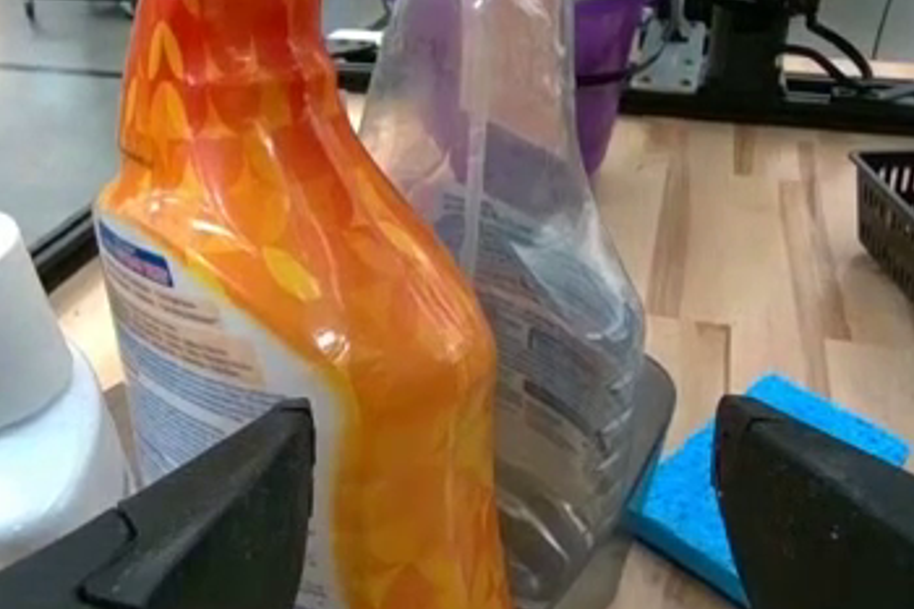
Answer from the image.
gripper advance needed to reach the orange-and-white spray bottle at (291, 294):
7.5 centimeters
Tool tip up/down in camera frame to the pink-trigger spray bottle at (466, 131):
up
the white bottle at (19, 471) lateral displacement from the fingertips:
left by 7.7 centimeters
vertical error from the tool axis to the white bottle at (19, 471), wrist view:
down by 1.9 centimeters
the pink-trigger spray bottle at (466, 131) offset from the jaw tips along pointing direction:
12.1 centimeters
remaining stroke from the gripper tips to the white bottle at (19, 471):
1.9 centimeters
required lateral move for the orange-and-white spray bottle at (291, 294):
left
